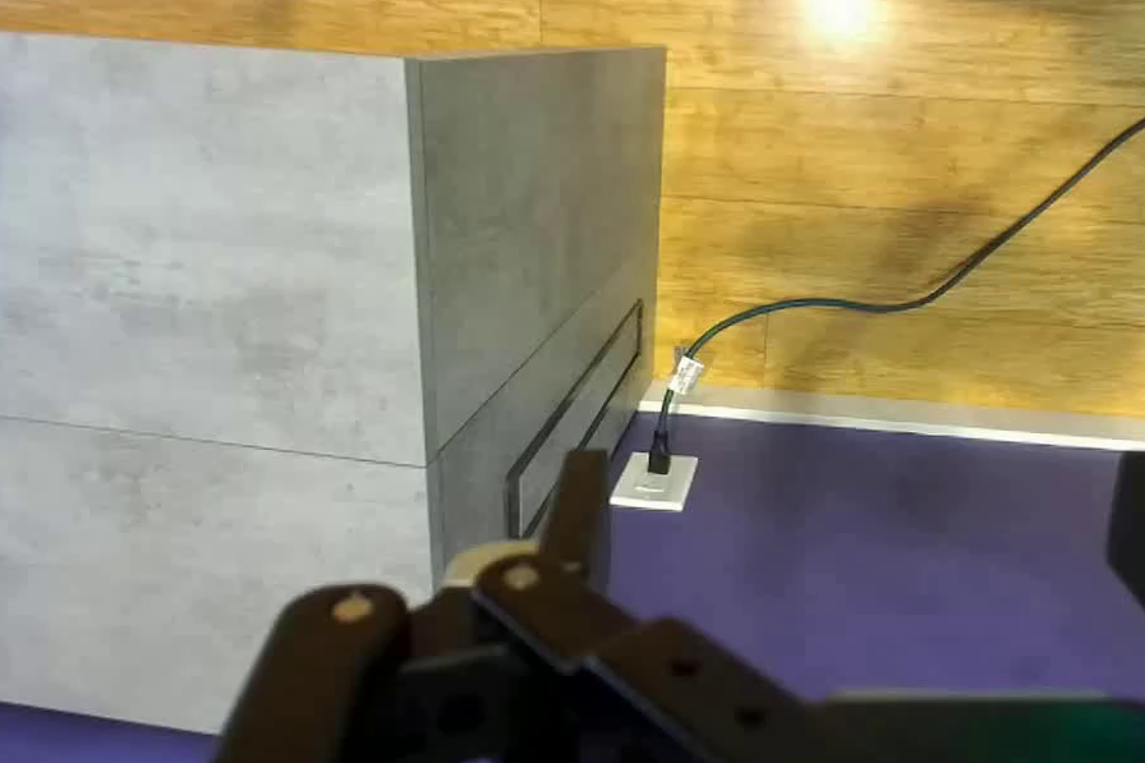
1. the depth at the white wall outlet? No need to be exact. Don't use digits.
Ninety-nine centimetres
